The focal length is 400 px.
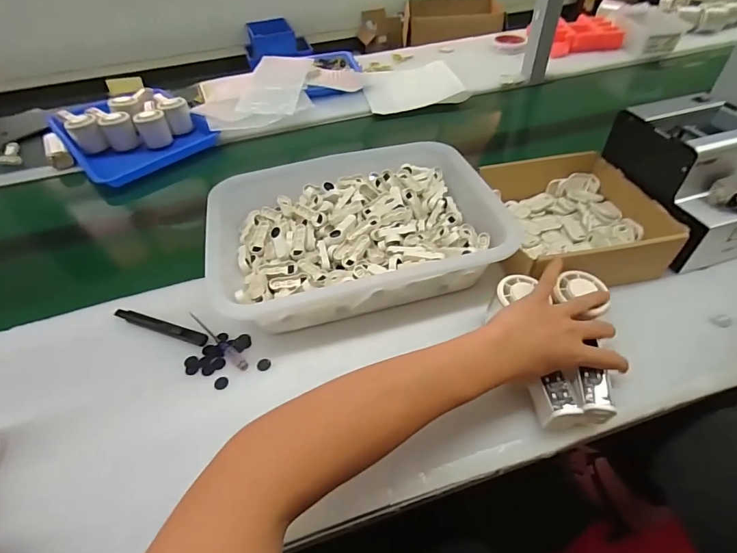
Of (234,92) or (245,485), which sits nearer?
(245,485)

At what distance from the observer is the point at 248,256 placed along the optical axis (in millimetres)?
518

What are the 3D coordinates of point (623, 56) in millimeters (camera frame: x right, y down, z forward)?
(627, -540, 995)

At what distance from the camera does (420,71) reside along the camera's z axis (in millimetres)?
950

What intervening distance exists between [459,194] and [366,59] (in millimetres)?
674

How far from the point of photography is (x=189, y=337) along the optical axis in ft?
1.553

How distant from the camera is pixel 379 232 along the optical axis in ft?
1.690

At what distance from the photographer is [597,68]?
101.1 centimetres

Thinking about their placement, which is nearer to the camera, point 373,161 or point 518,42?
point 373,161

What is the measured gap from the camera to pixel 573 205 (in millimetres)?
587

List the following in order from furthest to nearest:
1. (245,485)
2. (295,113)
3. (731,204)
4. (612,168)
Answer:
(295,113), (612,168), (731,204), (245,485)

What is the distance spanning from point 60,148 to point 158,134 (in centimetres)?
20.9

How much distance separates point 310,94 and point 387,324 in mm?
617

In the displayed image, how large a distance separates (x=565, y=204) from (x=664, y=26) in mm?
701

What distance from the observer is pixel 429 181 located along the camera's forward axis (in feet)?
1.894

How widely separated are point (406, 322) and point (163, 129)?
67.3 cm

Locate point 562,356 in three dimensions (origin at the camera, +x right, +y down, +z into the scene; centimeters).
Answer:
(17.3, 7.1, 35.9)

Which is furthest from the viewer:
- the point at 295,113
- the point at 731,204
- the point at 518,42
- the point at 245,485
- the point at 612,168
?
the point at 518,42

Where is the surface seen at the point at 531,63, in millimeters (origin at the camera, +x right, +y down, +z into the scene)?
(370, -484, 919)

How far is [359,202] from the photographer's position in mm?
552

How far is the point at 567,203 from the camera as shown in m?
0.594

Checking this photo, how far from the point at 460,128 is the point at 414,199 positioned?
0.656 meters
